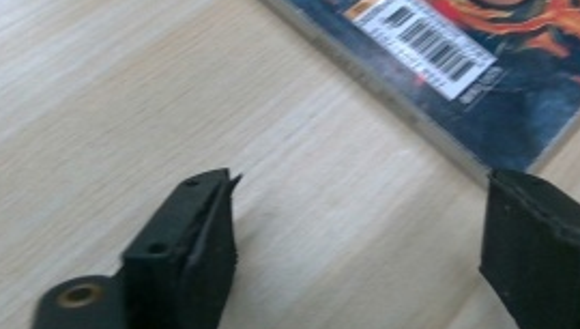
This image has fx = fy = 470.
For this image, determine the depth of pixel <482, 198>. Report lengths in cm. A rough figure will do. 12
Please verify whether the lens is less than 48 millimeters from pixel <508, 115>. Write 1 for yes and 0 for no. 0
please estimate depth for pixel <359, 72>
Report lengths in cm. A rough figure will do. 13
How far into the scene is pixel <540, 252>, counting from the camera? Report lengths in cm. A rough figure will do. 7
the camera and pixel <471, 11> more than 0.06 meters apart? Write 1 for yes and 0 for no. 1
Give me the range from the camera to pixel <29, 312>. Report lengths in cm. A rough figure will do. 11
